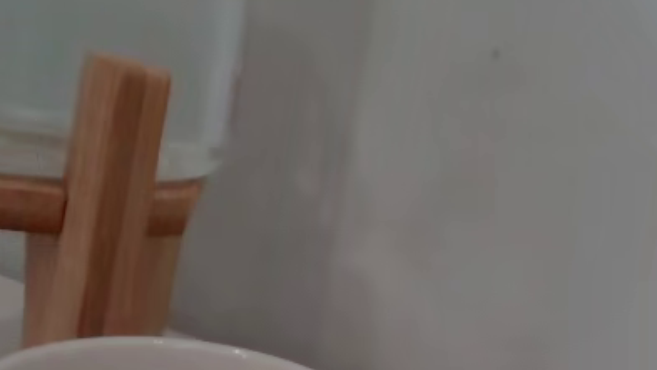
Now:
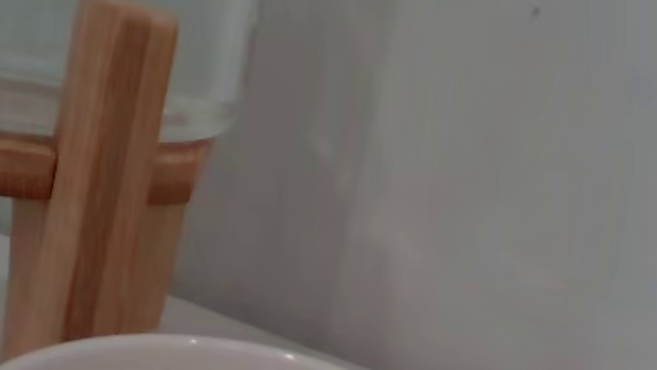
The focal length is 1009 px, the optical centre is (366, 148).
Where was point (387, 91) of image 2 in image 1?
[364, 130]
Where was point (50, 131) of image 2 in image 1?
[61, 173]
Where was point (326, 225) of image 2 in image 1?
[312, 256]
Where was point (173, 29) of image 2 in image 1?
[166, 81]
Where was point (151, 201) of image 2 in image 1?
[150, 233]
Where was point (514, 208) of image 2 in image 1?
[483, 234]
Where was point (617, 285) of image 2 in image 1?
[580, 302]
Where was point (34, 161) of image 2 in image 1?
[46, 200]
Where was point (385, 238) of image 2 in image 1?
[367, 266]
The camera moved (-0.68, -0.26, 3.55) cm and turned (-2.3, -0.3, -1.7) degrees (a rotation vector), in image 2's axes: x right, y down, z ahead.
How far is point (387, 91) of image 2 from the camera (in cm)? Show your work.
Same point in image 1: (364, 130)
Lens distortion: small
With the camera's turn undone = (364, 130) rotated by (2.3, 0.3, 1.7) degrees = (370, 89)
Parallax in x = 370 - 387 = -17 px
Pixels from centre = 370 - 366 = 4 px
Depth = (focal length * move right - pixels from centre * move ahead) / parallax = (1009 * (-0.68) - 4 * 3.55) / (-17) = (-686.12 - 14.2) / (-17) = -700.32 / (-17) = 41.2 cm
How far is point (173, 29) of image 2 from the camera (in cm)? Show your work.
Same point in image 1: (166, 81)
Lens distortion: small
With the camera's turn undone = (166, 81) rotated by (2.3, 0.3, 1.7) degrees = (173, 34)
Parallax in y = 34 - 29 = 5 px, too small to triangulate
Depth ≈ 22.7 cm
